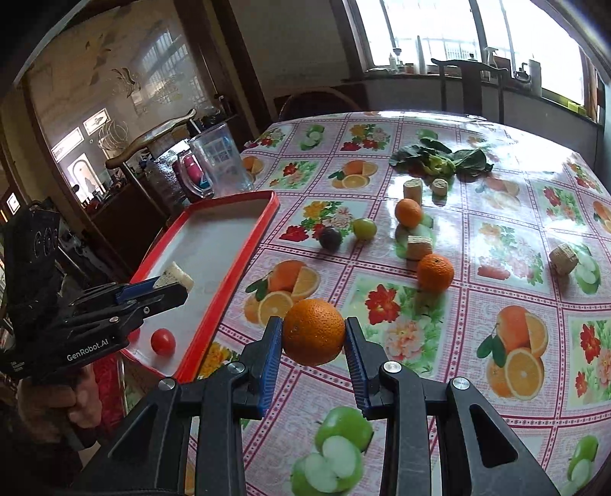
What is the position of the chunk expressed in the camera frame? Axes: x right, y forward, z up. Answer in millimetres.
(-112, 169, -11)
